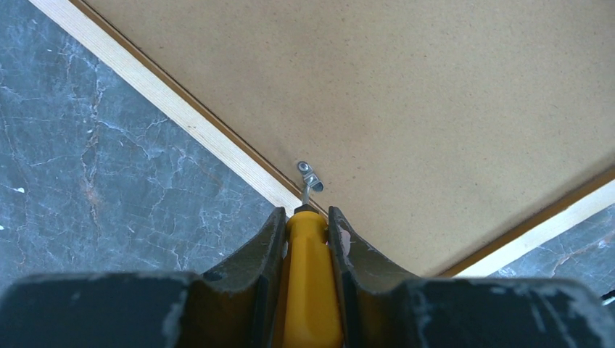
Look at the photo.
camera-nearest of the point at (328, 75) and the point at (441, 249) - the point at (328, 75)
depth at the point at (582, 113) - 166 millimeters
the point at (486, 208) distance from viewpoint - 195 millimeters
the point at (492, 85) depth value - 164 millimeters
